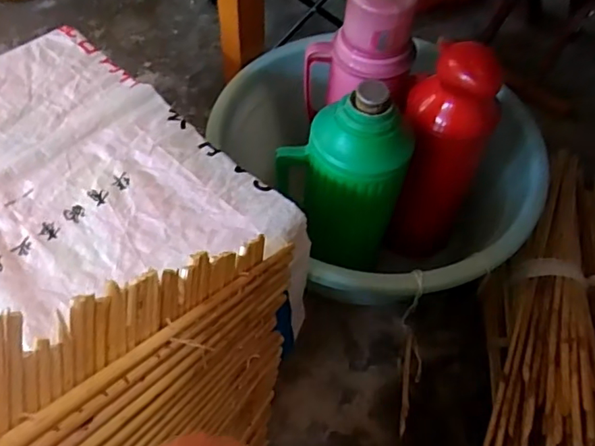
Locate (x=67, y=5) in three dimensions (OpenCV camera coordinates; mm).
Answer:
(-506, -479, 1175)

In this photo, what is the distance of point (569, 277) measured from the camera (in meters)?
0.71

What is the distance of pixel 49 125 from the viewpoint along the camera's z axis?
601 mm

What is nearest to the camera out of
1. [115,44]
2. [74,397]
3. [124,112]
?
[74,397]

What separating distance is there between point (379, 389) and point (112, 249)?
417mm

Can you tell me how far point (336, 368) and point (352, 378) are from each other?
0.03 meters

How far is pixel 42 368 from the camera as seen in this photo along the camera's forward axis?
25.1 centimetres

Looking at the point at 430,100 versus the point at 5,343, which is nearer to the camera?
the point at 5,343

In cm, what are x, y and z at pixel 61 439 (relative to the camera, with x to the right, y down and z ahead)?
(-11.2, 10.2, 25.3)

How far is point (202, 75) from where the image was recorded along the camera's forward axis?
108.2cm

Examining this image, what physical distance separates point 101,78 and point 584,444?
0.69m

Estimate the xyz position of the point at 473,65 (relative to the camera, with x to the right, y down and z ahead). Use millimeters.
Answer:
(203, -182, 617)

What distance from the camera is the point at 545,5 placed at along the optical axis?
1.06 m

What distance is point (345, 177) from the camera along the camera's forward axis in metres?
0.62

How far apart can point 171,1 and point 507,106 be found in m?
0.79

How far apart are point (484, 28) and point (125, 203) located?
0.87 metres

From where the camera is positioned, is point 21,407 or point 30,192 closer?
point 21,407

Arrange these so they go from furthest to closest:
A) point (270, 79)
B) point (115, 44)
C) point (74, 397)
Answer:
1. point (115, 44)
2. point (270, 79)
3. point (74, 397)

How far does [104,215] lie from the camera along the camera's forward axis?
21.31 inches

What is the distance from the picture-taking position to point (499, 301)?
2.495 ft

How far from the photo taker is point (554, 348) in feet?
2.14

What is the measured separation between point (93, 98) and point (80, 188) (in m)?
0.13

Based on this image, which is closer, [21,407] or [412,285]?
[21,407]
